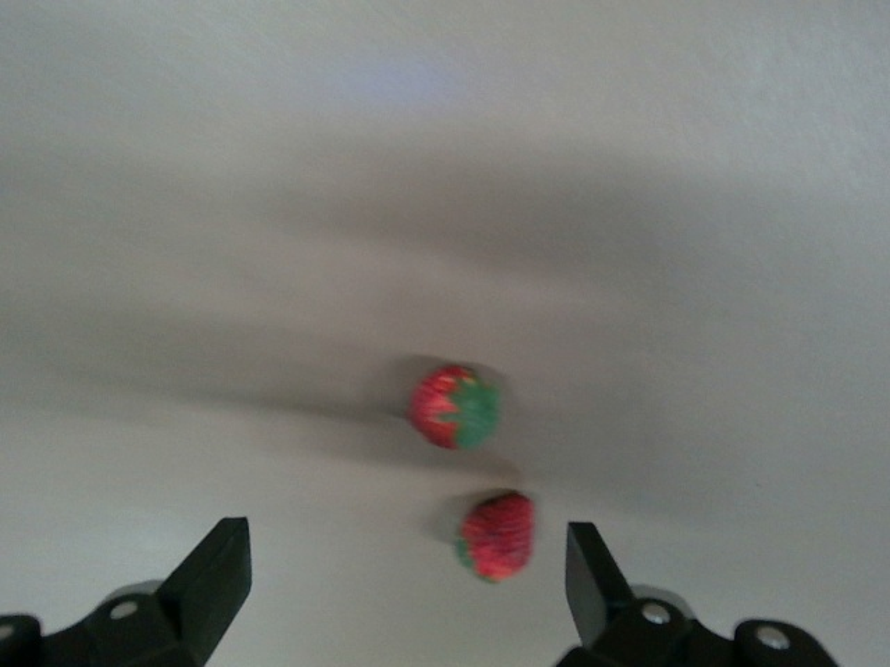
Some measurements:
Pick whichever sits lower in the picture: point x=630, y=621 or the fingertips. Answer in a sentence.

In the picture, point x=630, y=621 appears lower than the fingertips.

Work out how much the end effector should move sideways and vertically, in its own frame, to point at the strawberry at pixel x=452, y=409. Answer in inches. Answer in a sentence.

The sideways and vertical offset from the gripper's axis to the strawberry at pixel x=452, y=409 is 0.5 in to the right and 1.2 in up.

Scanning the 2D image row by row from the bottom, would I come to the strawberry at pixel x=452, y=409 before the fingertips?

No.

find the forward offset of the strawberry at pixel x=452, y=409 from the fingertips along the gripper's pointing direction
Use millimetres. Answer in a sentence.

For the fingertips to be even with the strawberry at pixel x=452, y=409, the arm must advance 30 mm.

